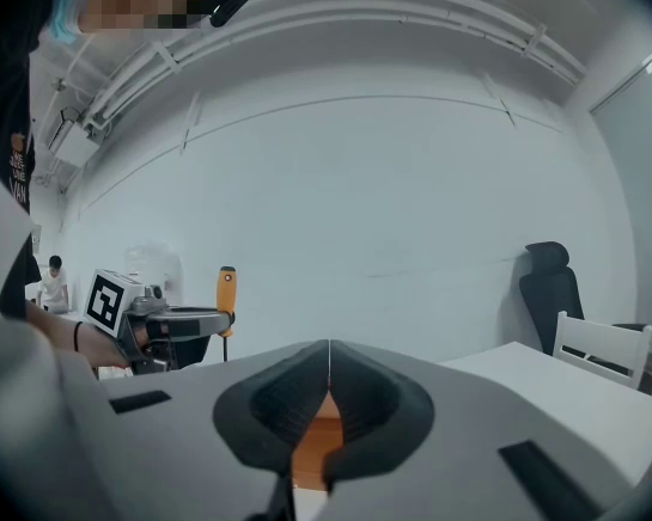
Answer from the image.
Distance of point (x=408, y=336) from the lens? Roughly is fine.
~0.76 meters
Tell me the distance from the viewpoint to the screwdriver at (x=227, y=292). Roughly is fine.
~0.22 meters
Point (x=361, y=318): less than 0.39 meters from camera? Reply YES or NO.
NO
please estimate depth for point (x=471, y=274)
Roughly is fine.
~0.73 meters
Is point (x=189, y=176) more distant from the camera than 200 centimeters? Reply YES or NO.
NO
